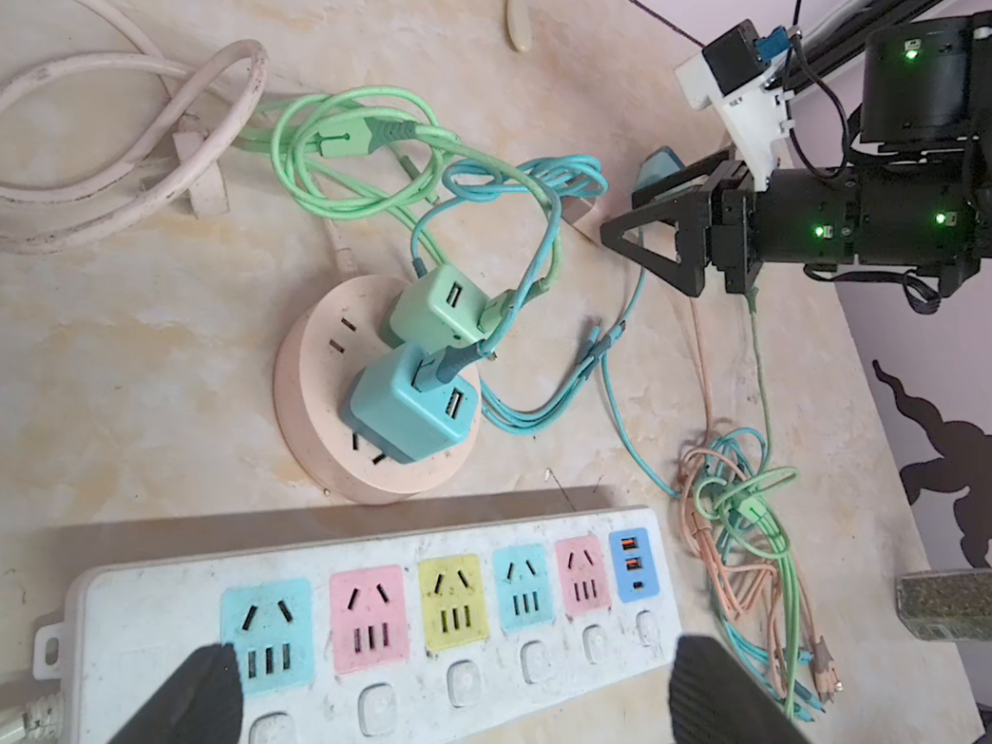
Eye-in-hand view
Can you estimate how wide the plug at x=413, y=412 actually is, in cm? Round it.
Roughly 5 cm.
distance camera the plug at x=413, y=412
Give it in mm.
Roughly 251 mm.
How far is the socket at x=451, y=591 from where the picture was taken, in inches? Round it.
Roughly 11 in.
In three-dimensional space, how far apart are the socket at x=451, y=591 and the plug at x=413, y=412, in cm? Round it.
Roughly 9 cm.
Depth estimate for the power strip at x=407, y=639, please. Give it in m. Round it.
Roughly 0.26 m.
